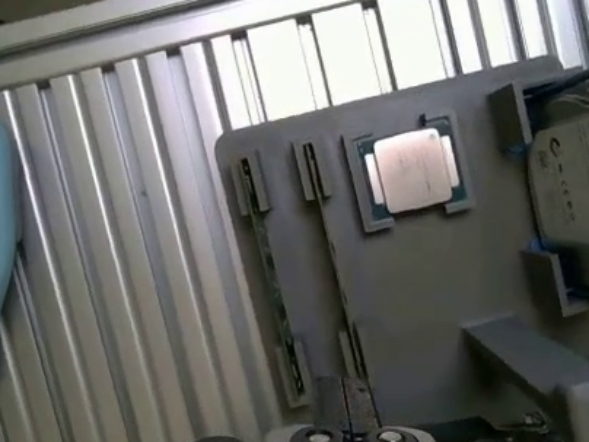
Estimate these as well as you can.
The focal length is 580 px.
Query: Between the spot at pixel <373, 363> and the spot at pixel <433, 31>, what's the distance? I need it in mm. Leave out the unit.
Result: 200
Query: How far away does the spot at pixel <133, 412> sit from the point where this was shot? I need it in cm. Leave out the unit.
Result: 34.9
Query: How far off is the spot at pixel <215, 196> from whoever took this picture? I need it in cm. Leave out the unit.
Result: 34.7
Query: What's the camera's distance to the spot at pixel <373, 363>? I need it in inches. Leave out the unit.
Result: 13.3
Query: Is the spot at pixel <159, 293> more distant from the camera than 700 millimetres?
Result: no
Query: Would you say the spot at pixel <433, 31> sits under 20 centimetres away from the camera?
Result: no
